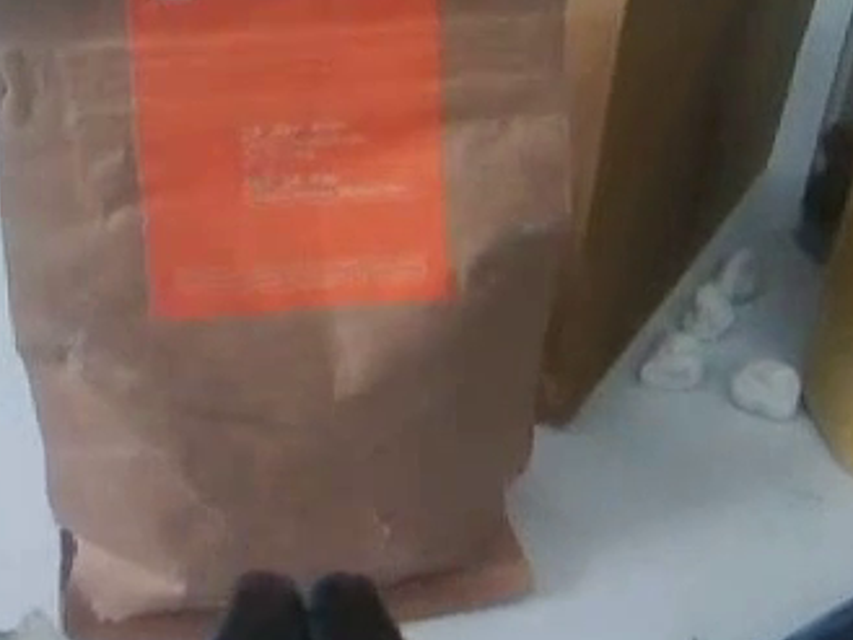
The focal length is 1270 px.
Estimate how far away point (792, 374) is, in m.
0.399
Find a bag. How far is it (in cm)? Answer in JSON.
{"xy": [281, 138], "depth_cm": 27.5}
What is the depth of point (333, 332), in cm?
28.6
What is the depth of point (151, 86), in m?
0.269
